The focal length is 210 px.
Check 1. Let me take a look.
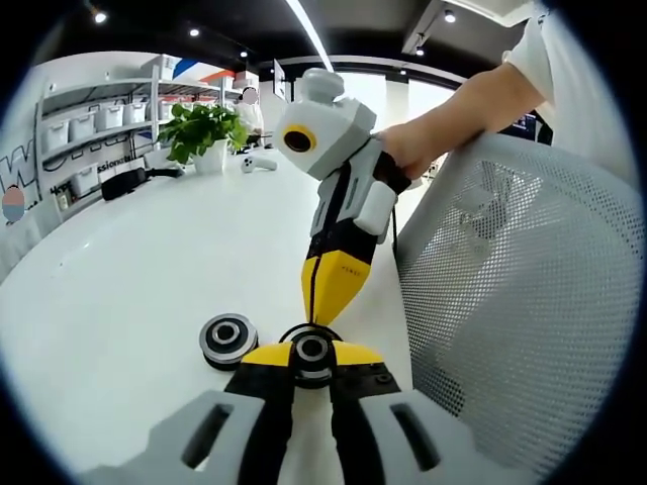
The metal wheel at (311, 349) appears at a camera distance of 0.13 metres.
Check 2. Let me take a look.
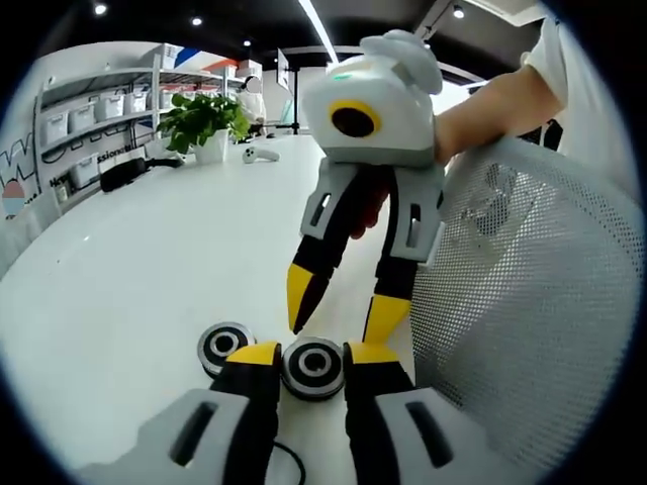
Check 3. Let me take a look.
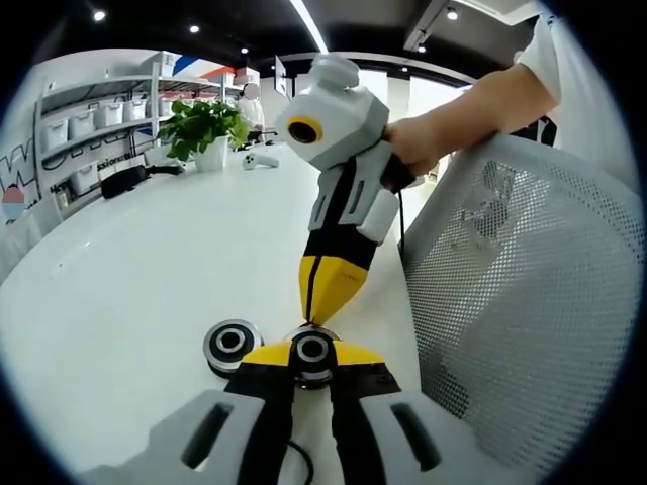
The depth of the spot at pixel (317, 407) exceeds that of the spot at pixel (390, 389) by 0.04 metres.
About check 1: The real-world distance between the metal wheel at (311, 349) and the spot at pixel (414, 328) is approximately 0.12 metres.
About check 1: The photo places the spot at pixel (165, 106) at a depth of 1.66 metres.
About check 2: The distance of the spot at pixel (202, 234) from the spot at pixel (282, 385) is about 0.23 metres.
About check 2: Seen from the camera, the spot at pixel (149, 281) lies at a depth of 0.18 metres.
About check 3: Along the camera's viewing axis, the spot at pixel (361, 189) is 0.14 metres out.
